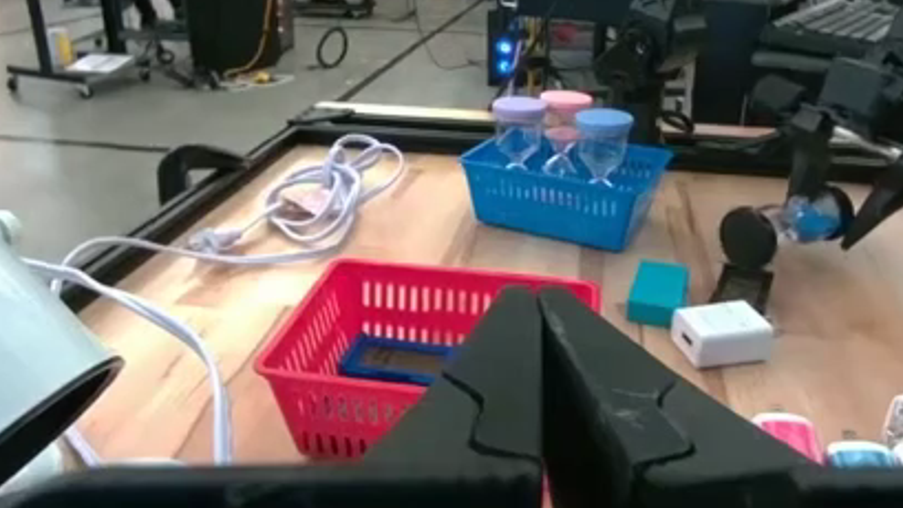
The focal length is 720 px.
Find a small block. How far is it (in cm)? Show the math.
Pixel: (663, 279)
Endpoints: (632, 288), (686, 299)
Size in the image = √((686 - 632)² + (299 - 288)²) = 55 px
Actual size ≈ 3.5 cm
Depth = focal length · actual size / size in the image = 720 · 3.5 / 55 = 45.8 cm
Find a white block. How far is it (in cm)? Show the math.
Pixel: (723, 334)
Endpoints: (672, 339), (771, 328)
Size in the image = √((771 - 672)² + (339 - 328)²) = 100 px
Actual size ≈ 5.6 cm
Depth = focal length · actual size / size in the image = 720 · 5.6 / 100 = 40.3 cm
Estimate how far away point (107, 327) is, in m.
0.443
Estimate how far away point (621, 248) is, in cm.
55.2
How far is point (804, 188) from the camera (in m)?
0.566
